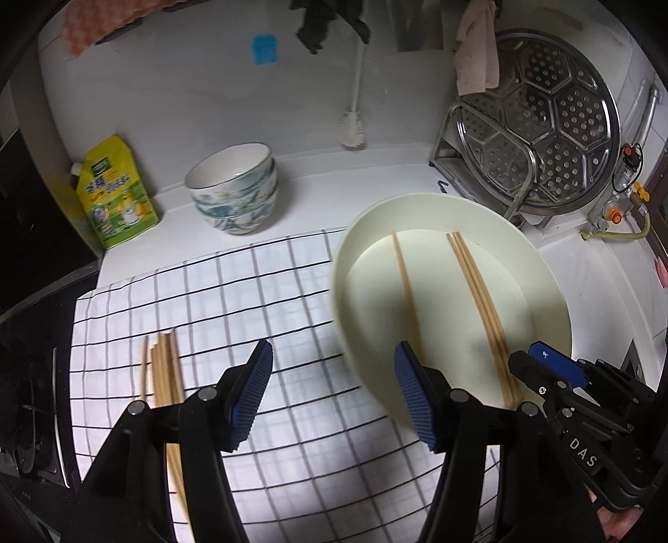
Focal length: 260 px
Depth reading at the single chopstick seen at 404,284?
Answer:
Approximately 287 millimeters
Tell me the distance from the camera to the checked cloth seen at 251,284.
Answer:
Approximately 301 millimeters
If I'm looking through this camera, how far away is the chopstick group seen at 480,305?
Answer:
Approximately 274 millimeters
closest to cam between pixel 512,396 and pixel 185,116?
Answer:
Pixel 512,396
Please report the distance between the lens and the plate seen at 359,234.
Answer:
Approximately 274 millimeters
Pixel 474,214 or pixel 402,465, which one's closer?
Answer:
Pixel 402,465
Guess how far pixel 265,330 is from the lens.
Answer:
Approximately 275 millimeters
